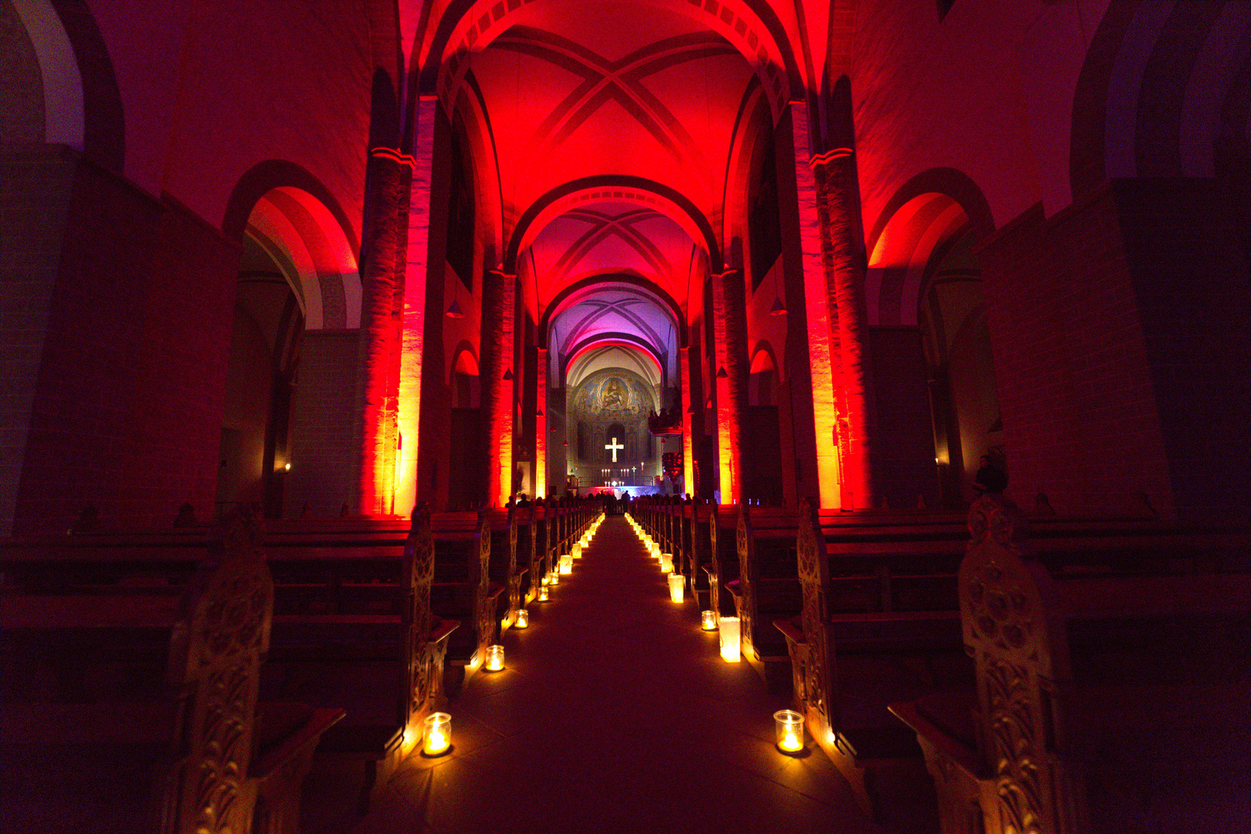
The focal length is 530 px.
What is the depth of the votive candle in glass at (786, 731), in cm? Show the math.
Endpoints: (789, 709), (789, 753)
Physical span ≈ 15.7 cm
Span in pixels = 753 - 709 = 44 px
Depth = focal length · physical span / span in pixels = 530 · 15.7 / 44 = 189.1 cm
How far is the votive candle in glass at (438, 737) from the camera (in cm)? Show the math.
Endpoints: (438, 711), (436, 756)
Physical span ≈ 15.8 cm
Span in pixels = √((438 - 436)² + (756 - 711)²) = 45 px
Depth = focal length · physical span / span in pixels = 530 · 15.8 / 45 = 186.1 cm
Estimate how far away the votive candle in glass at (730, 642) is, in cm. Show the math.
Endpoints: (729, 616), (729, 662)
Physical span ≈ 25.1 cm
Span in pixels = 662 - 616 = 46 px
Depth = focal length · physical span / span in pixels = 530 · 25.1 / 46 = 289.2 cm
